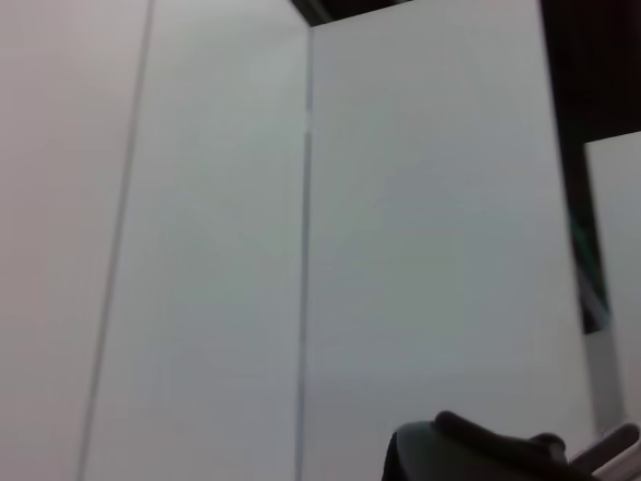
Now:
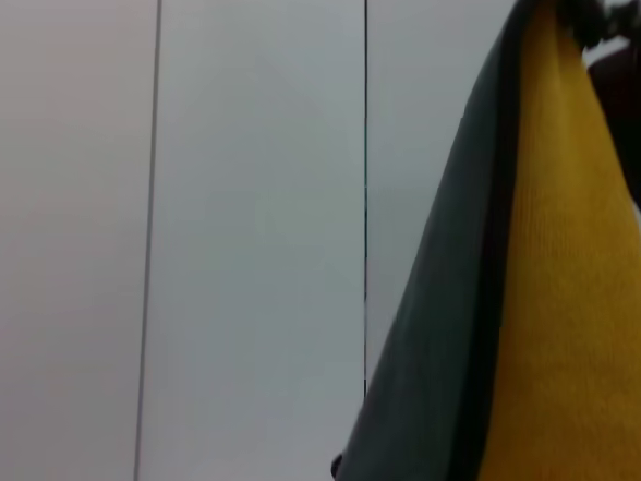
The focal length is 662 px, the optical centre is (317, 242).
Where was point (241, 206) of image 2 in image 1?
[168, 417]
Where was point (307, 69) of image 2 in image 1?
[238, 281]
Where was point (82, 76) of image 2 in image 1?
[25, 304]
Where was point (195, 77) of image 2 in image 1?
[132, 297]
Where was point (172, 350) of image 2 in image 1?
out of view
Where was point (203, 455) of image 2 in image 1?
out of view
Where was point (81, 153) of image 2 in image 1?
[15, 376]
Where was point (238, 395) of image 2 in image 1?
out of view
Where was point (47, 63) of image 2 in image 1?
out of view
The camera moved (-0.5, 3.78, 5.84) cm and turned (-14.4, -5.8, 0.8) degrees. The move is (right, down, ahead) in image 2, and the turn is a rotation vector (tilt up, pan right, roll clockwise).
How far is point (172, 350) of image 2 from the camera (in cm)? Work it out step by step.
In image 1: out of view, so can't triangulate
Depth ≈ 57.6 cm
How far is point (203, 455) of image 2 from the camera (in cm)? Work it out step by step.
In image 1: out of view, so can't triangulate
Depth ≈ 61.5 cm
